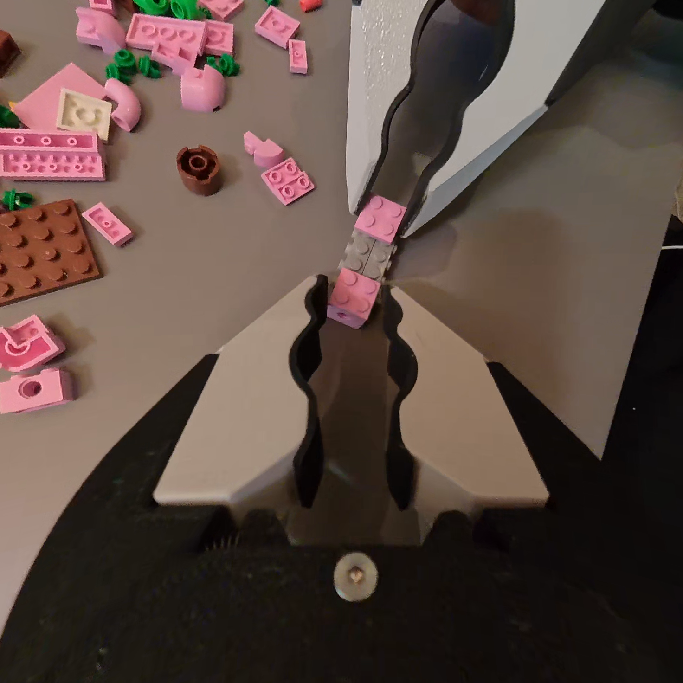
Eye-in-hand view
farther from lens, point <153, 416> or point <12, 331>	Point <12, 331>.
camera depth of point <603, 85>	22 cm.
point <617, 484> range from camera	16 cm.
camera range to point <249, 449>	7 cm.
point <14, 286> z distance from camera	13 cm.
